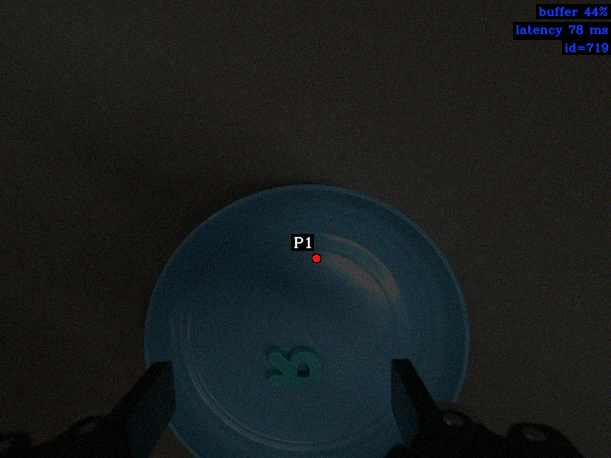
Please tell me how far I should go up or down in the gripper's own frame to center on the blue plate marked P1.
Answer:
The blue plate marked P1 is 0.033 m up.
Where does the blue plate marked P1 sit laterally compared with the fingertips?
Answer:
Best guess: 0.017 m right.
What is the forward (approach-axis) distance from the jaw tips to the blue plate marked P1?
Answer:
Still 0.077 m.
